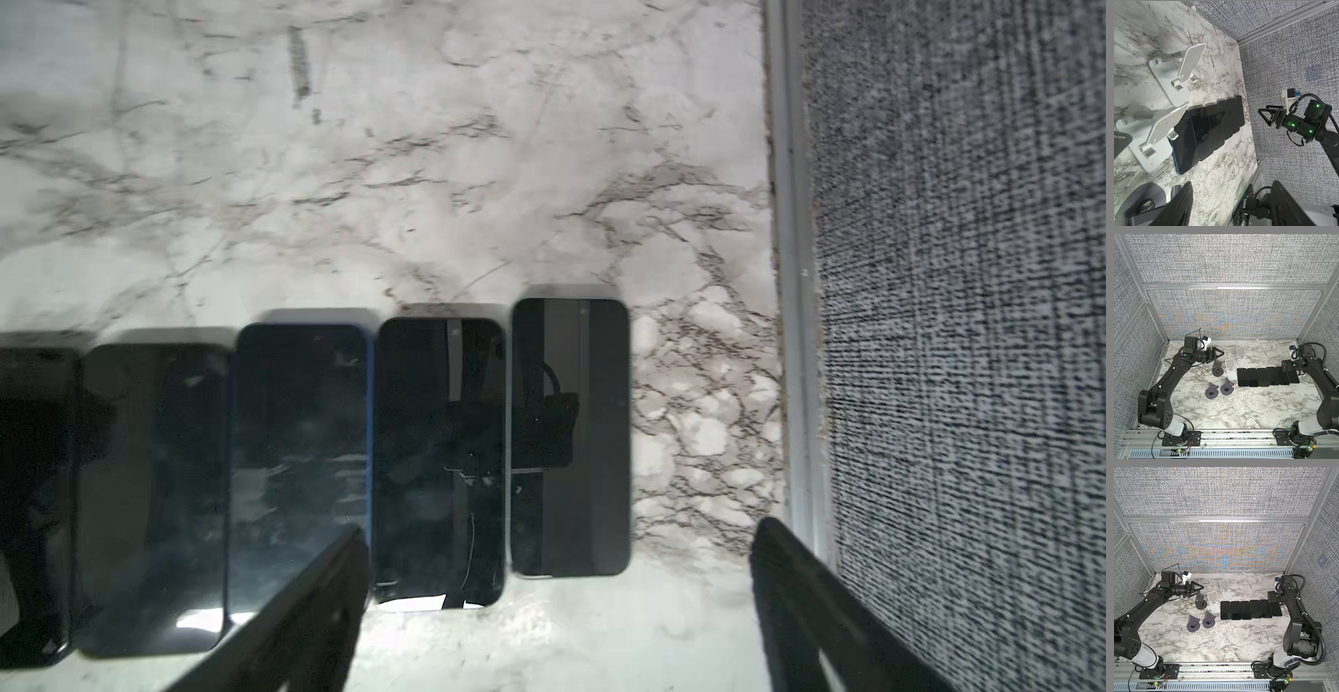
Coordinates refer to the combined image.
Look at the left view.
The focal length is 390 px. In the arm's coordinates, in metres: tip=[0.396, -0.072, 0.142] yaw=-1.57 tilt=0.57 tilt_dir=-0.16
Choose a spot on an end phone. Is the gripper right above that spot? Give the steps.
End phone: at (572, 436)
Going straight down, the gripper lands at: (510, 451)
Gap right in the picture ≈ 0.035 m
Gap up in the picture ≈ 0.007 m
Picture right, in the arm's axes = (cos(yaw), sin(yaw)) = (cos(-1.57), sin(-1.57)) = (0.001, -1.000)
Picture up, in the arm's axes = (-sin(yaw), cos(yaw)) = (1.000, 0.001)
Move = gap right × picture right + gap up × picture up = 0.035 × (0.001, -1.000) + 0.007 × (1.000, 0.001) = (0.007, -0.035) m
New position = tip + move = (0.396, -0.072) + (0.007, -0.035) = (0.403, -0.107) m
Distance to move = √(0.007² + (-0.035)²) = 0.036 m
Lined up (within 0.02 m)? 0.036 ≥ 0.02, so no
